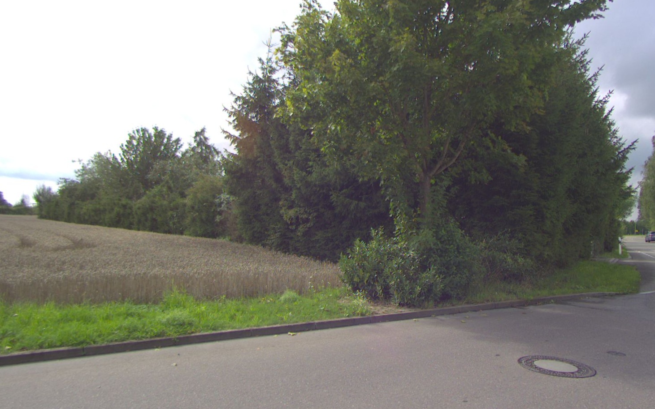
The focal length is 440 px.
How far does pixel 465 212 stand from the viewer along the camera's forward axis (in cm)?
1233

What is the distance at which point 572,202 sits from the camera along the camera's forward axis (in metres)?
13.9

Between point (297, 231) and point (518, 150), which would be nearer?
point (518, 150)

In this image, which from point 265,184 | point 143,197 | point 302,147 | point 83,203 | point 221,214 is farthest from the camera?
point 83,203

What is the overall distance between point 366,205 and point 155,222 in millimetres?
19771

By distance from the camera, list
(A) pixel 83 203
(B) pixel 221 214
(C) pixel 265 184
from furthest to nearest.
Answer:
(A) pixel 83 203
(B) pixel 221 214
(C) pixel 265 184

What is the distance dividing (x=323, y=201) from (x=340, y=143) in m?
7.68

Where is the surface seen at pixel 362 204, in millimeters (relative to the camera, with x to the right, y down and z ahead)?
(1139, -11, 14561)

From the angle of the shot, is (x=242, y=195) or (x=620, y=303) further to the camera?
(x=242, y=195)

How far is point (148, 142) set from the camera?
42.6 m

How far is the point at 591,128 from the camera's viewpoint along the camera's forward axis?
15323mm

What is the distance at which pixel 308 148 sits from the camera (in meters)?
16.5

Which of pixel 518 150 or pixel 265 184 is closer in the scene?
pixel 518 150

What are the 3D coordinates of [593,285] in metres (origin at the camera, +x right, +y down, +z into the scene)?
(6.64, 1.96, 10.99)

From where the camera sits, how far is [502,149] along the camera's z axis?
1002 cm

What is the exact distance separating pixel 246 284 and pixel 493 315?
4.58m

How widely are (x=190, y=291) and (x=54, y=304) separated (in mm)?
1965

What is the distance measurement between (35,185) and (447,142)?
78419 mm

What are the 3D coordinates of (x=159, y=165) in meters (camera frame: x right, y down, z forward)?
(-14.26, -3.13, 37.68)

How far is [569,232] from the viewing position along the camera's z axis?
17.5 m

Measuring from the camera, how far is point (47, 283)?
6.69 m

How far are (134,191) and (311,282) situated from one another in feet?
113

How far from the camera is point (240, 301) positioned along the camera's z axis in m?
7.55
